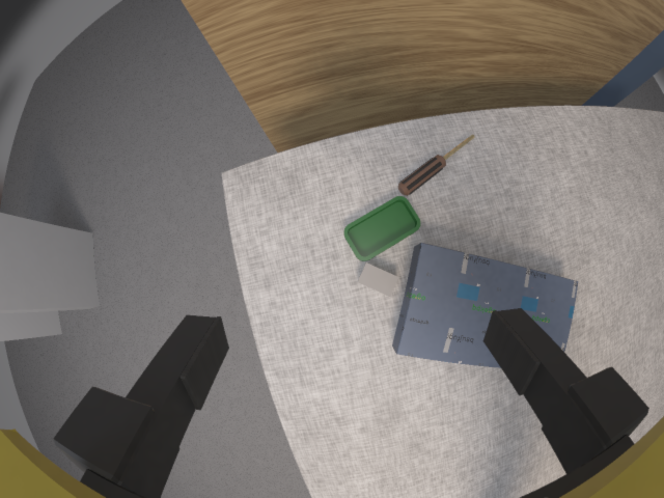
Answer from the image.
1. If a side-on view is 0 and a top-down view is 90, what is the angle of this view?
Approx. 82 deg.
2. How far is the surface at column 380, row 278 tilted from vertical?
Approx. 90 deg.
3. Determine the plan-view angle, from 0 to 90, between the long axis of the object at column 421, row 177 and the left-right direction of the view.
Approx. 37 deg.
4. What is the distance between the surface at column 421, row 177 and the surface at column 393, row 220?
Approx. 6.2 centimetres.
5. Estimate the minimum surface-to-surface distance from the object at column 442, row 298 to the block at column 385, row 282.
Approx. 1.3 centimetres.
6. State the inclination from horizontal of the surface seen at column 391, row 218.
Approx. 0 deg.
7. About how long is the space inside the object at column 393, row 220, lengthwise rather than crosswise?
Approx. 7.8 centimetres.
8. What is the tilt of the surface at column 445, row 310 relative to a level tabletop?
Approx. 0 deg.
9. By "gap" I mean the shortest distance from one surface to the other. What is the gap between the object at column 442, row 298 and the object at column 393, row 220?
Approx. 1.4 centimetres.
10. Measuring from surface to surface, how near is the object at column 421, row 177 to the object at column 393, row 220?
Approx. 0.4 centimetres.
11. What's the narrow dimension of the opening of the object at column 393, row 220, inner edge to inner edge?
Approx. 3.8 centimetres.
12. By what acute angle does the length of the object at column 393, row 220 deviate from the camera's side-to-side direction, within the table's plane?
Approx. 30 deg.
